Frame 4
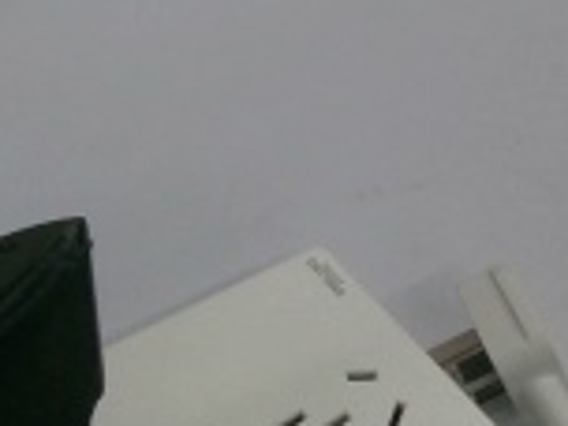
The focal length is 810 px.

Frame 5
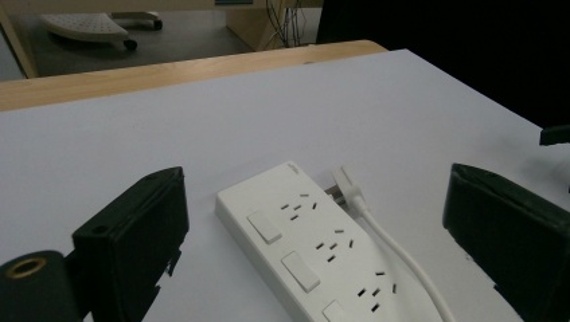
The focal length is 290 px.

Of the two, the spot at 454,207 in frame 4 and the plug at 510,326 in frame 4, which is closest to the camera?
the plug at 510,326 in frame 4
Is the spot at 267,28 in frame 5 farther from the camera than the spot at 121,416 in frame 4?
yes
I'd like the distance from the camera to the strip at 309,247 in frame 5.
approximately 22.2 cm
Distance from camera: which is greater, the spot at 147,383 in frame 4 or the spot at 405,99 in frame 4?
the spot at 405,99 in frame 4
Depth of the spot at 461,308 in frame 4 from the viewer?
approximately 25.8 cm
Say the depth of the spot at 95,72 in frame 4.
approximately 31.7 cm
